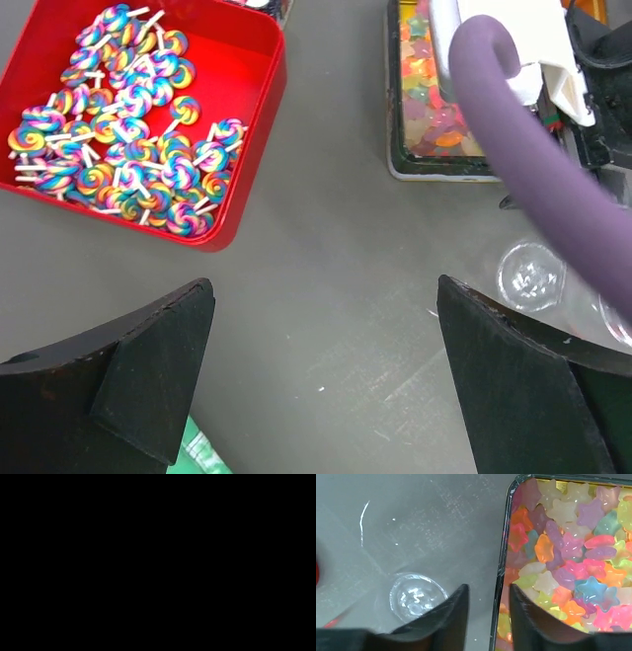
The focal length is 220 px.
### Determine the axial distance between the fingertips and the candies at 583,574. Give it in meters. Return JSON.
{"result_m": 0.019}

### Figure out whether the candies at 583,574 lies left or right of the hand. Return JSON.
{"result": "right"}

